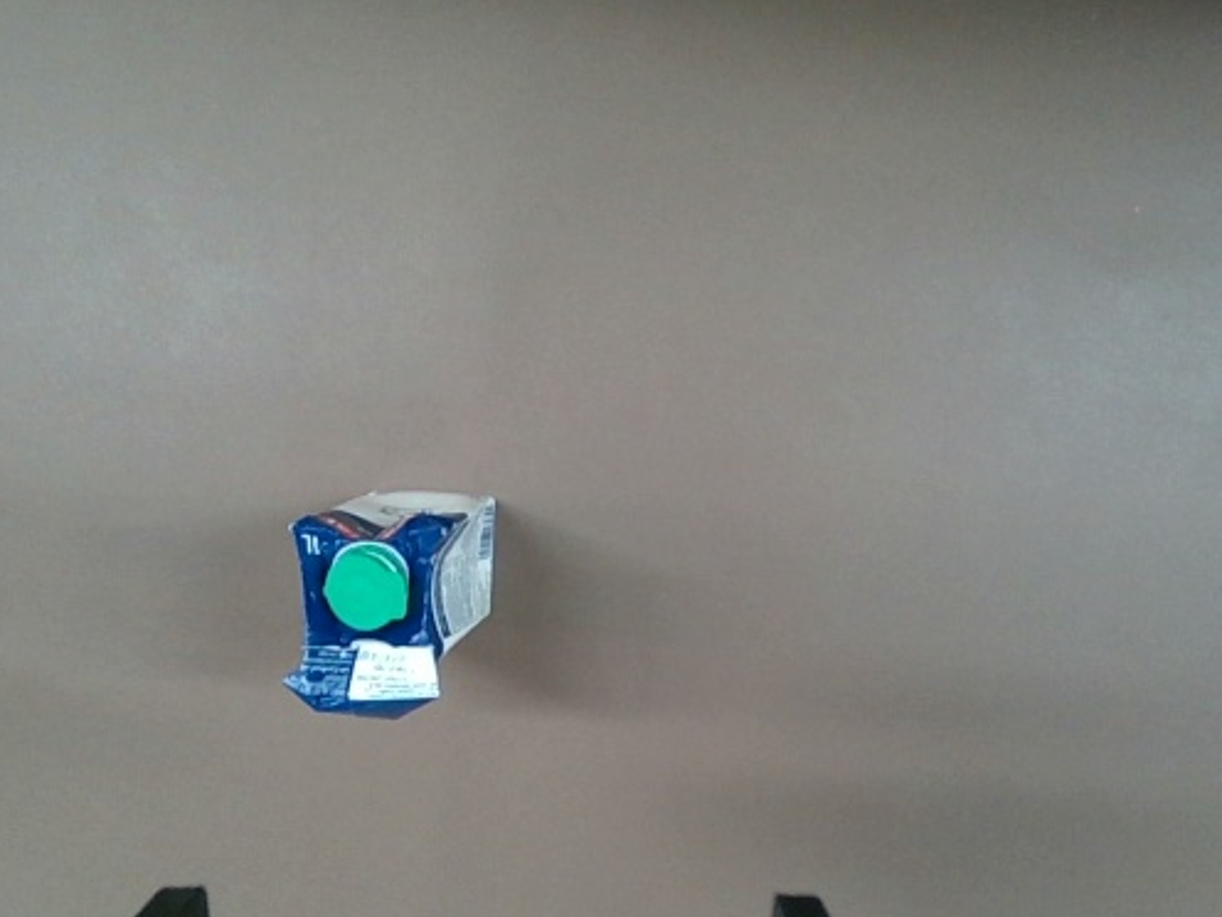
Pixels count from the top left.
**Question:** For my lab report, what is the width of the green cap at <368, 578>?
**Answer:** 33 millimetres

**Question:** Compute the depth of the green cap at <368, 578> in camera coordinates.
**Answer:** 360 millimetres

